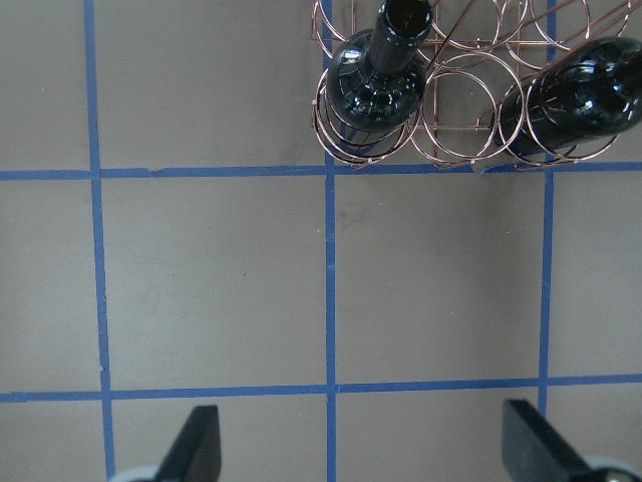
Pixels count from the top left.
[INFO] estimated 3D distance, pixel x=449, y=276 to pixel x=64, y=60: 46.2 centimetres.
[INFO] pixel x=438, y=115–pixel x=495, y=169 distance: 8.3 centimetres.
[INFO] depth of pixel x=438, y=115: 49.1 centimetres.
[INFO] depth to pixel x=400, y=367: 51.3 centimetres.
